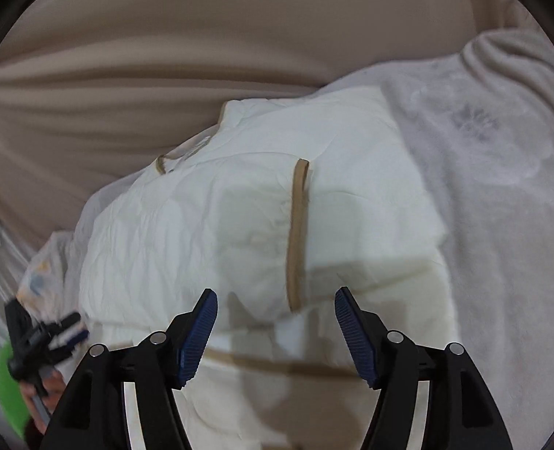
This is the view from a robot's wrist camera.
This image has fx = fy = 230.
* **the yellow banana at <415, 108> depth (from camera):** not found
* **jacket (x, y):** <245, 225>
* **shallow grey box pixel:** no shallow grey box visible
